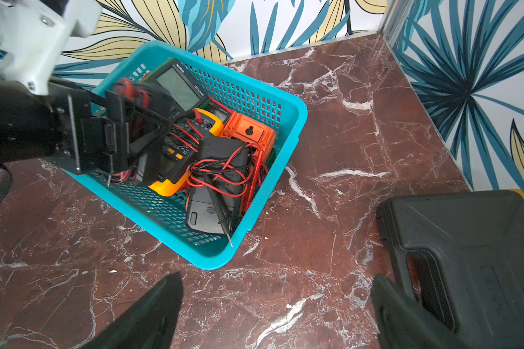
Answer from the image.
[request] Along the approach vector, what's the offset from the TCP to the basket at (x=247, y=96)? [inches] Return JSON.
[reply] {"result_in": 12.1}
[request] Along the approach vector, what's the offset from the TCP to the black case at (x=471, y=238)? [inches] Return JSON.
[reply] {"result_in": 5.4}
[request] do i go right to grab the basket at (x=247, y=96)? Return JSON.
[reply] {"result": false}
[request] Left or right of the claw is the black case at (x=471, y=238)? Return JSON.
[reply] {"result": "right"}
